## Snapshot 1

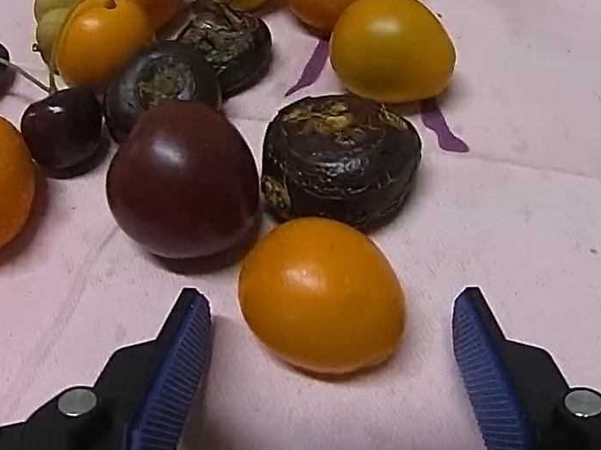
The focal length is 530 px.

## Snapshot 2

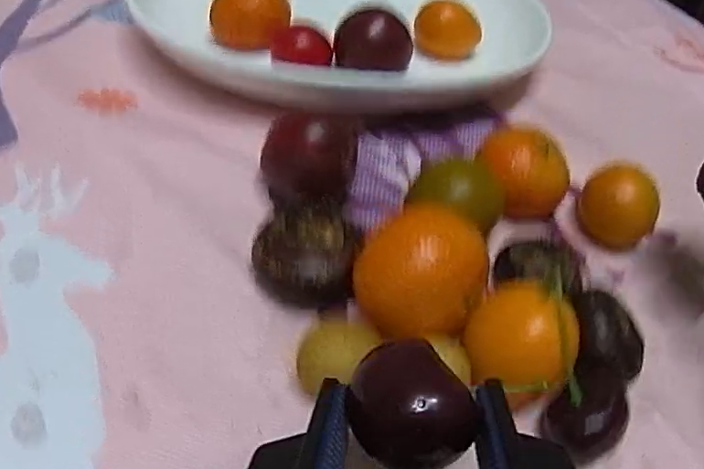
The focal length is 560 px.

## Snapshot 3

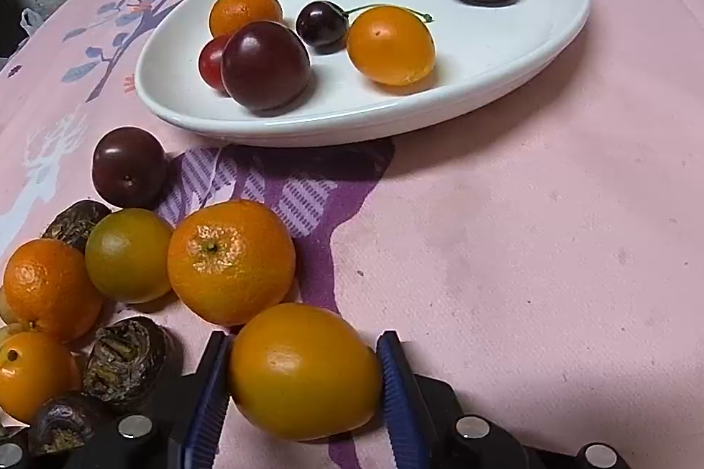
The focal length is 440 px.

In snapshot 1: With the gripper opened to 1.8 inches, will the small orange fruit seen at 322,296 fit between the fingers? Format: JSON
{"estimate": true}
